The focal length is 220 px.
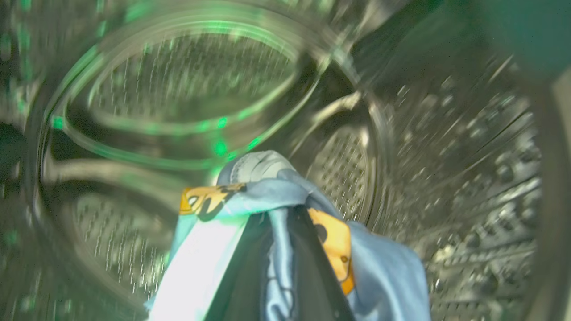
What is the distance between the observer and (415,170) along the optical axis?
28.9 centimetres

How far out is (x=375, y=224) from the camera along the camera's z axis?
1.131 feet

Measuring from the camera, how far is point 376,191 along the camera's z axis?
1.111 ft

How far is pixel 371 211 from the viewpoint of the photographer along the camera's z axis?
34.5cm
